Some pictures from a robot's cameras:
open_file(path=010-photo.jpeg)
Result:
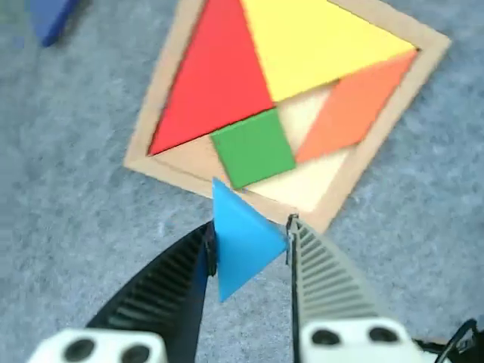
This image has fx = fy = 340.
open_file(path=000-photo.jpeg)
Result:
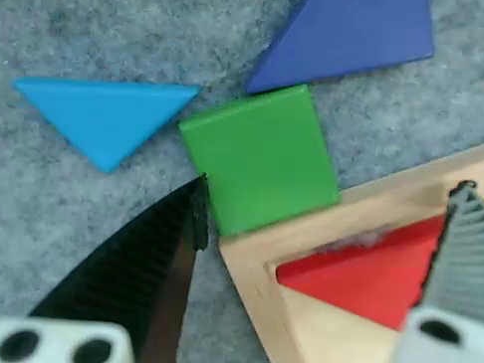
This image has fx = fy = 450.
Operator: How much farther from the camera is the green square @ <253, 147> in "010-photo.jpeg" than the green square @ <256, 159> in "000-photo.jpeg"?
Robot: 5.8 centimetres
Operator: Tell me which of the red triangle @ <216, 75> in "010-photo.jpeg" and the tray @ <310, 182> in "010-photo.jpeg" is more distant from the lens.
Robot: The tray
